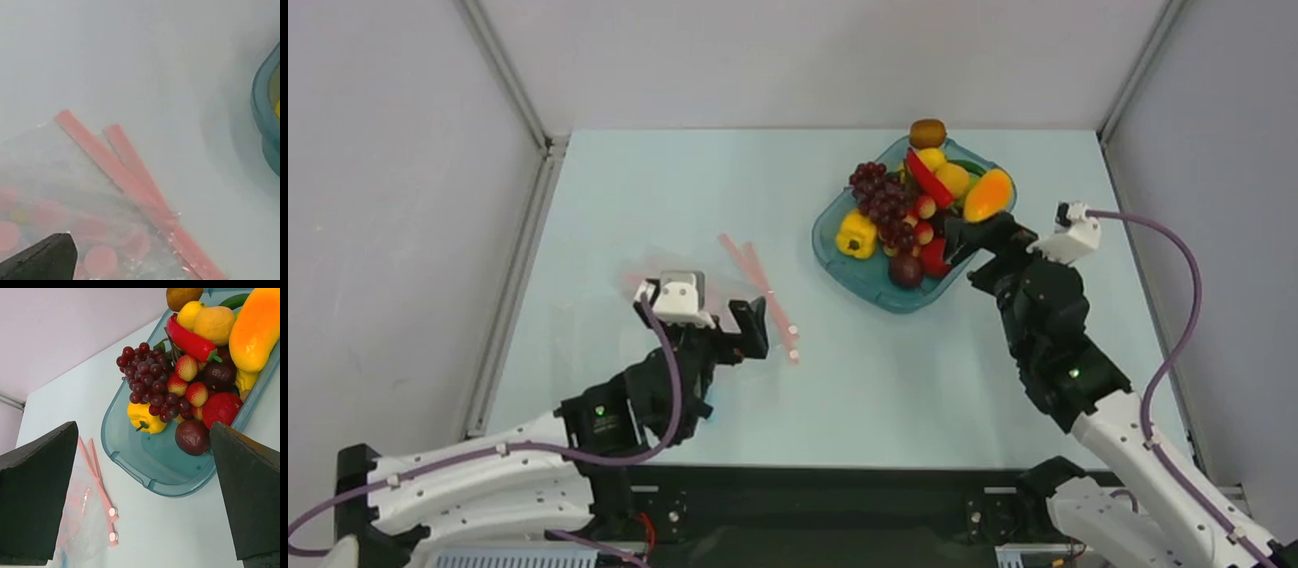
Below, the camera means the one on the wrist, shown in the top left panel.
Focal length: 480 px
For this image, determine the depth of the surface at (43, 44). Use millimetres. Measured from the camera, the surface at (43, 44) is 549 millimetres away.
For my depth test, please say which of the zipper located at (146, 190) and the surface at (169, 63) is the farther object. Depth comparison of the zipper located at (146, 190) and the surface at (169, 63): the farther is the surface at (169, 63).
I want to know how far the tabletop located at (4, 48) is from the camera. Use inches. From where the picture was taken, the tabletop located at (4, 48) is about 21.3 inches away.
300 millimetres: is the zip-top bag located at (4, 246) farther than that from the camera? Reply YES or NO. YES
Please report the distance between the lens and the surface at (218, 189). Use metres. The distance from the camera to the surface at (218, 189) is 0.443 metres.
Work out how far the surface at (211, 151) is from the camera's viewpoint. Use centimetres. The surface at (211, 151) is at a depth of 47.3 centimetres.
